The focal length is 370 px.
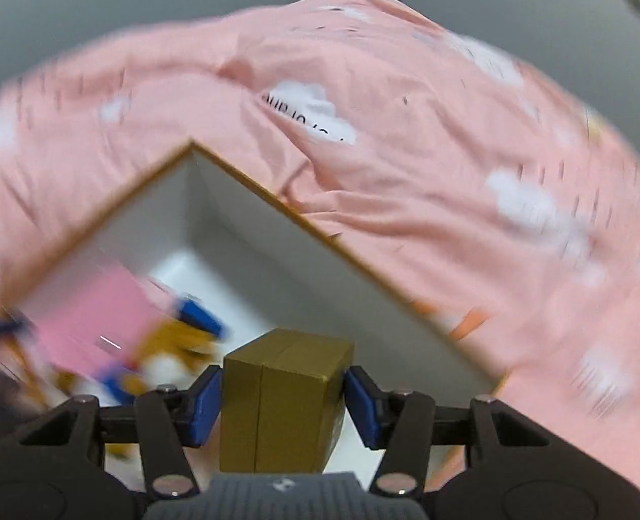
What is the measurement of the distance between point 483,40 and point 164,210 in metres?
1.952

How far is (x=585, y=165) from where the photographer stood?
23.03 inches

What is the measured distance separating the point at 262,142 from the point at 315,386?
1.229 feet

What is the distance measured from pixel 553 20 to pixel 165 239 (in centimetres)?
193.6

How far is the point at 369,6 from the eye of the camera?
36.03 inches

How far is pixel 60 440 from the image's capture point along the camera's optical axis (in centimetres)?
6.2

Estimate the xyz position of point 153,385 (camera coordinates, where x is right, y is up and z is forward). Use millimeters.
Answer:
(-109, -82, 226)

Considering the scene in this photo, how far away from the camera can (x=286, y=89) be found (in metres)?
0.502

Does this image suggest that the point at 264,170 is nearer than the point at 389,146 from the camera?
Yes

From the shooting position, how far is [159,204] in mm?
305

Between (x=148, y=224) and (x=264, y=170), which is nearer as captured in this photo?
(x=148, y=224)

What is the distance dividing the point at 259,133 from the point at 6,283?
326 millimetres

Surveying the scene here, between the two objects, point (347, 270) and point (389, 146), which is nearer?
point (347, 270)

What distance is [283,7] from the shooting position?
83.2cm

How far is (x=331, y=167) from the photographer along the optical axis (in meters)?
0.445

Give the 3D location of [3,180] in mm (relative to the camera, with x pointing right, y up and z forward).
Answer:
(-288, 81, 257)

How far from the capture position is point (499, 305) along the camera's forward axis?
37.7cm

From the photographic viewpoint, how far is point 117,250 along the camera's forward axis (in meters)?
0.291

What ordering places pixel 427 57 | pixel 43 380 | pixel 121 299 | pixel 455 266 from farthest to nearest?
1. pixel 427 57
2. pixel 455 266
3. pixel 121 299
4. pixel 43 380

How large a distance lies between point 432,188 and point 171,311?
1.054ft

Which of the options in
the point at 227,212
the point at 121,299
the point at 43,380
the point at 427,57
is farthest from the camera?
the point at 427,57

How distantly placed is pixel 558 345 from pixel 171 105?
0.556m

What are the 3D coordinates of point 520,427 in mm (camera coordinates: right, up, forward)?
(46, -36, 71)
